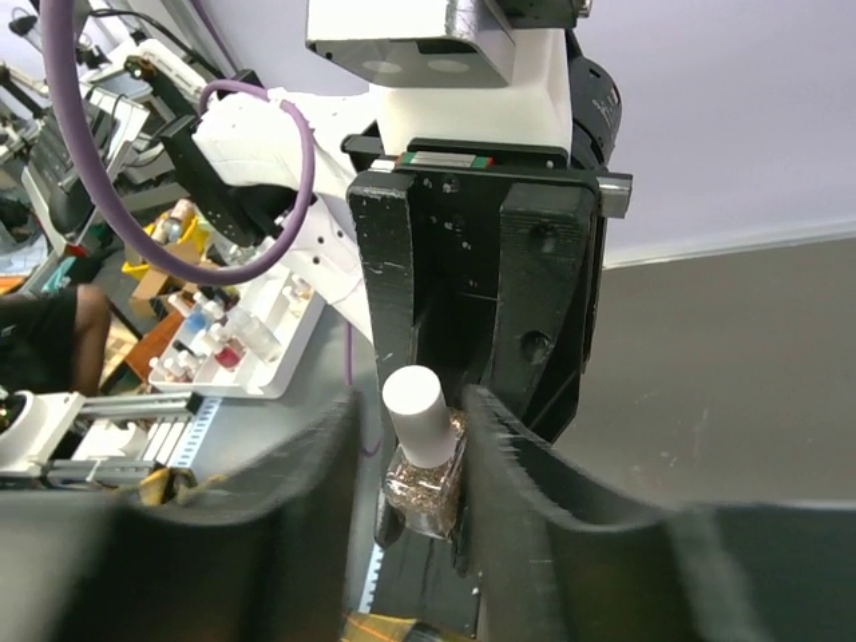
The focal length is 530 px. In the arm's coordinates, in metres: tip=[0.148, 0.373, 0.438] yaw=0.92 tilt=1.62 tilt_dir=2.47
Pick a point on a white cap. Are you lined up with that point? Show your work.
White cap: pixel (415, 401)
Going straight down, the gripper lands at: (414, 396)
Offset right in the image ≈ 0.003 m
Offset up in the image ≈ -0.009 m
Image right, in the arm's axes = (cos(yaw), sin(yaw)) = (cos(0.92), sin(0.92)) = (0.606, 0.796)
Image up, in the arm's axes = (-sin(yaw), cos(yaw)) = (-0.796, 0.606)
Move = offset right × image right + offset up × image up = 0.003 × (0.606, 0.796) + (-0.009) × (-0.796, 0.606) = (0.009, -0.003) m
Target = tip + move = (0.148, 0.373) + (0.009, -0.003) = (0.157, 0.370) m
Distance to move = √(0.009² + (-0.003)²) = 0.009 m
Lined up (within 0.02 m)? 0.009 < 0.02, so yes
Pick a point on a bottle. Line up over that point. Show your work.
Bottle: pixel (425, 467)
Going straight down, the gripper lands at: (414, 396)
Offset right in the image ≈ -0.004 m
Offset up in the image ≈ -0.012 m
Image right, in the arm's axes = (cos(yaw), sin(yaw)) = (cos(0.92), sin(0.92)) = (0.606, 0.796)
Image up, in the arm's axes = (-sin(yaw), cos(yaw)) = (-0.796, 0.606)
Move = offset right × image right + offset up × image up = -0.004 × (0.606, 0.796) + (-0.012) × (-0.796, 0.606) = (0.007, -0.010) m
Target = tip + move = (0.148, 0.373) + (0.007, -0.010) = (0.155, 0.363) m
Distance to move = √(0.007² + (-0.010)²) = 0.012 m
Lined up to begin with (within 0.02 m)? 0.012 < 0.02, so yes
